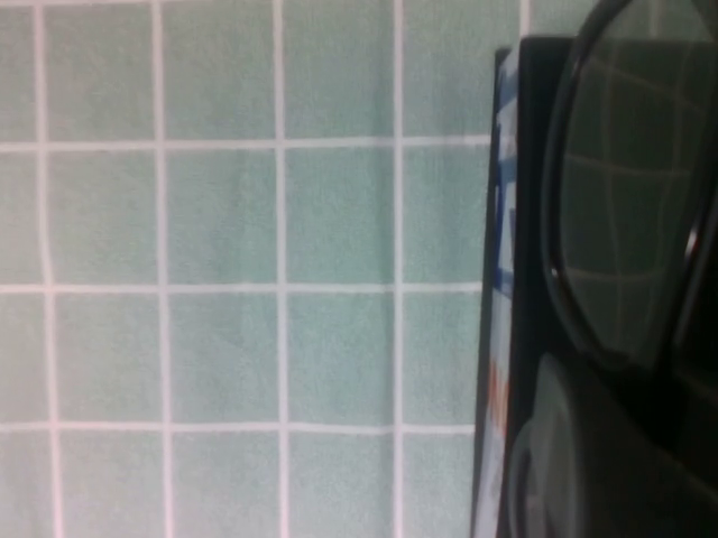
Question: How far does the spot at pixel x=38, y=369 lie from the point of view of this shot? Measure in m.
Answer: 0.233 m

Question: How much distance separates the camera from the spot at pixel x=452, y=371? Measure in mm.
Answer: 224 mm

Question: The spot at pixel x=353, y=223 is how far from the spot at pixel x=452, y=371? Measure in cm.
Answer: 5.9 cm

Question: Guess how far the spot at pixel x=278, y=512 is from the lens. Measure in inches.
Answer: 9.1 in

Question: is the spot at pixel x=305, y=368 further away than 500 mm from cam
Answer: no

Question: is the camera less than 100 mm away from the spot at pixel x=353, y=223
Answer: no

